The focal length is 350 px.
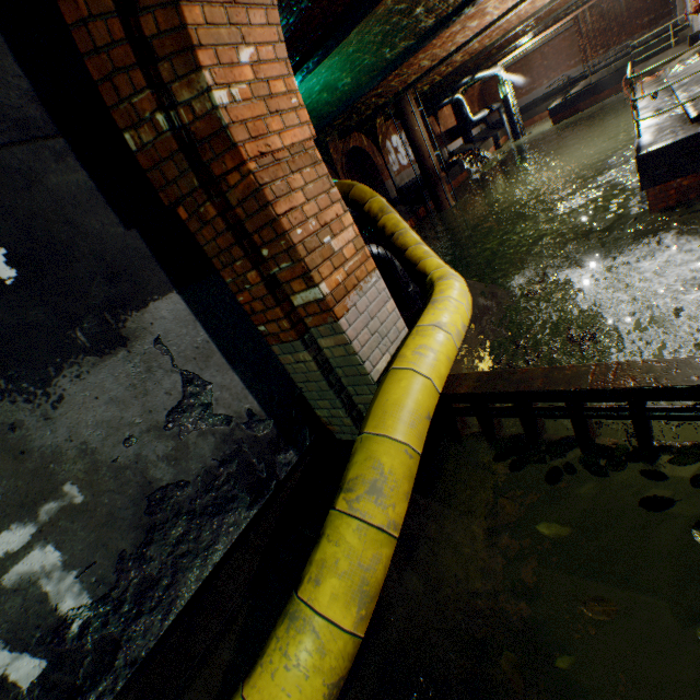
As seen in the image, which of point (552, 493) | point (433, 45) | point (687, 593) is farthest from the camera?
point (433, 45)

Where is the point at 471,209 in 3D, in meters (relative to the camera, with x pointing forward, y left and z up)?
(25.58, -8.91, 10.27)

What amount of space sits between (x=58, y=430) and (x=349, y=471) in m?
1.56

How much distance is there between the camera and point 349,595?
68.1 inches

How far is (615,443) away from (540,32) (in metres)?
30.3

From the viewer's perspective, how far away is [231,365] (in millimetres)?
2527

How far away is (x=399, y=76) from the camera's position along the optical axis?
43.7ft

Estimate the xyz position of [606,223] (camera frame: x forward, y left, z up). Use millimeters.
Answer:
(16859, -12355, 6085)

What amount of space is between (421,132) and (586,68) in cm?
1876

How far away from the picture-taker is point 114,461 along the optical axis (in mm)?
1959

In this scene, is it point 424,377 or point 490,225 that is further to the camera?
point 490,225

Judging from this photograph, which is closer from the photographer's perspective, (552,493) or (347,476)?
(347,476)

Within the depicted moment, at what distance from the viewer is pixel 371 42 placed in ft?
28.1

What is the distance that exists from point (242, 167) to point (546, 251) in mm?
20210

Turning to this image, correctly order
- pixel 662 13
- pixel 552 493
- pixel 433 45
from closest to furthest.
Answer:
pixel 552 493, pixel 433 45, pixel 662 13

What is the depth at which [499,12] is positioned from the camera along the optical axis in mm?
11633

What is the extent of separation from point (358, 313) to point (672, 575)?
7.26 ft

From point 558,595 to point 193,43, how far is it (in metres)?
3.38

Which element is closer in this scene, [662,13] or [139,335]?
[139,335]

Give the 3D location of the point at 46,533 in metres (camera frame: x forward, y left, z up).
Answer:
(1.73, 1.50, -0.90)

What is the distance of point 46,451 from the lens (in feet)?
5.76

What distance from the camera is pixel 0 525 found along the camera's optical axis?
162 centimetres

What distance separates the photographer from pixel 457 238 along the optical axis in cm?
1928
